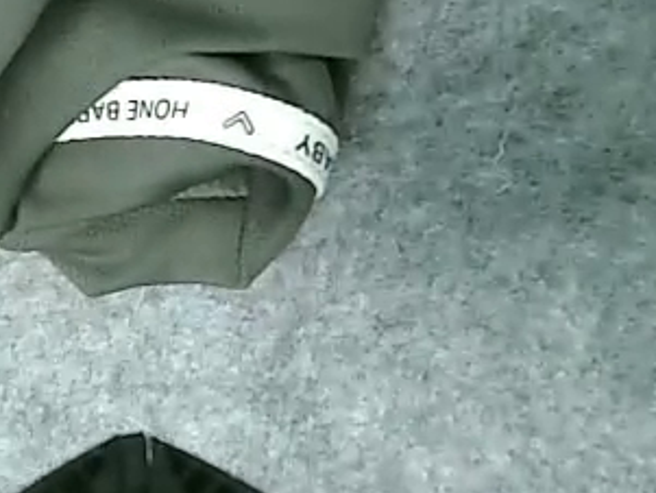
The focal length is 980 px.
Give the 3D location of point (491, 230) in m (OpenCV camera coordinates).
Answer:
(0.030, -0.003, 0.191)

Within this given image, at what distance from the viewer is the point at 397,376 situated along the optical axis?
0.644ft

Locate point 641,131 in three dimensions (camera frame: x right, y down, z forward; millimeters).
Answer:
(56, -20, 188)

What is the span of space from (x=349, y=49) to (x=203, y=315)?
0.195ft

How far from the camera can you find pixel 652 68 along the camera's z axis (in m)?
0.186

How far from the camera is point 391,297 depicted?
0.635ft

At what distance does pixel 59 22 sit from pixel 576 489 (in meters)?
0.132

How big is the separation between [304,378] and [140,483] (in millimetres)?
78

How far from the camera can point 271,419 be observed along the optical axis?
0.651ft

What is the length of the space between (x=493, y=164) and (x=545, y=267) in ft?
0.072

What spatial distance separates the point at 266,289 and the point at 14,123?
0.058 metres

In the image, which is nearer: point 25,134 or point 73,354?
point 25,134

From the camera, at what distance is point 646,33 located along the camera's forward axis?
18.5 cm

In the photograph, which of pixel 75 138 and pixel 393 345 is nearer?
pixel 75 138

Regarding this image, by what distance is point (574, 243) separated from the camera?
0.192 m

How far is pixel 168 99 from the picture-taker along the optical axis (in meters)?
0.168

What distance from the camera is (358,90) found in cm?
18.7

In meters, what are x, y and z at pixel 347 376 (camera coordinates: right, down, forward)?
(0.004, 0.026, 0.196)

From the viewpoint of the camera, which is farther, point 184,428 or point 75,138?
point 184,428

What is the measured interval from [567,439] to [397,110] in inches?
2.84

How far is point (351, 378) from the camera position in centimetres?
19.7
